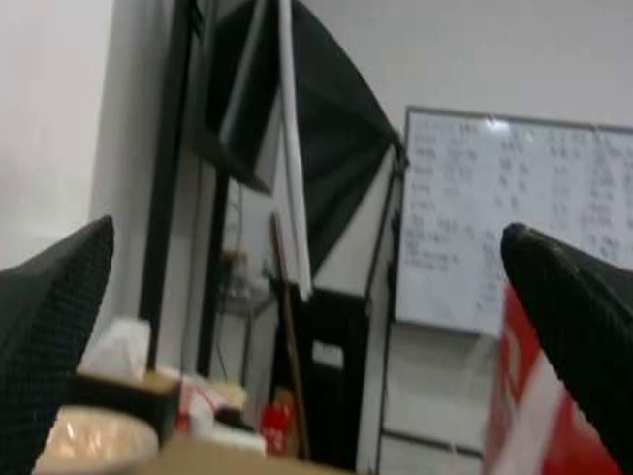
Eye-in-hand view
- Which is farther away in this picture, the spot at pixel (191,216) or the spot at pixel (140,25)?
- The spot at pixel (191,216).
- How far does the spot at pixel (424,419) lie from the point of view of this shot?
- The spot at pixel (424,419) sits about 275 cm away.
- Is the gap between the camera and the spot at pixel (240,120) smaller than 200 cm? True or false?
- True
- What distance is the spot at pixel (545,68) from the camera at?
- Maybe 262 cm.
